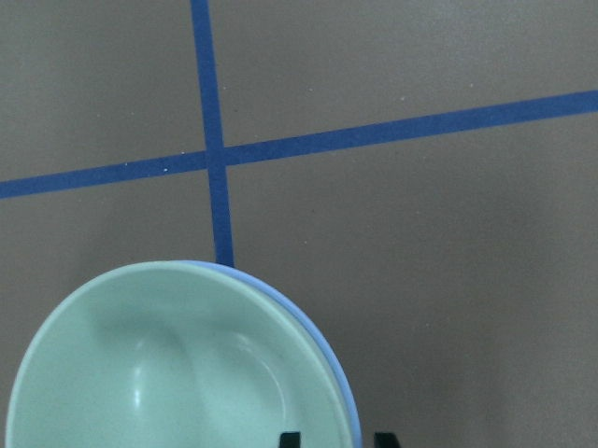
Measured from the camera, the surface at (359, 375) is 0.208 metres away.
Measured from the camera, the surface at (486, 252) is 0.201 metres away.
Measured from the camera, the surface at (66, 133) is 0.250 metres away.
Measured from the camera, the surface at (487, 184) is 0.203 metres away.
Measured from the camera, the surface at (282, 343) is 0.182 metres away.
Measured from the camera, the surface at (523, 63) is 0.204 metres away.
